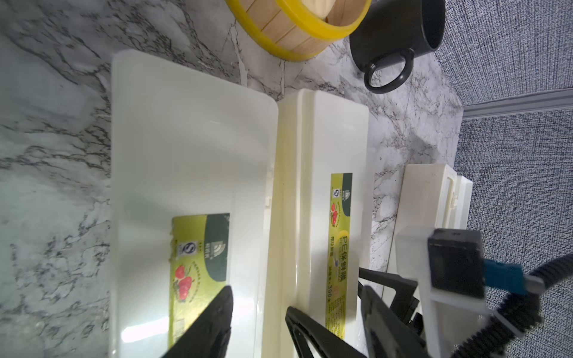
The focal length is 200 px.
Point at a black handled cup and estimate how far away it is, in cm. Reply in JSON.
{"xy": [398, 32], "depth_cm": 24.2}
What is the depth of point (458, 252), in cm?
11.2
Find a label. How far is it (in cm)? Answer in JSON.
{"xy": [200, 244], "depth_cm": 10.9}
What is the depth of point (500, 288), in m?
0.11
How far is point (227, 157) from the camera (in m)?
0.11
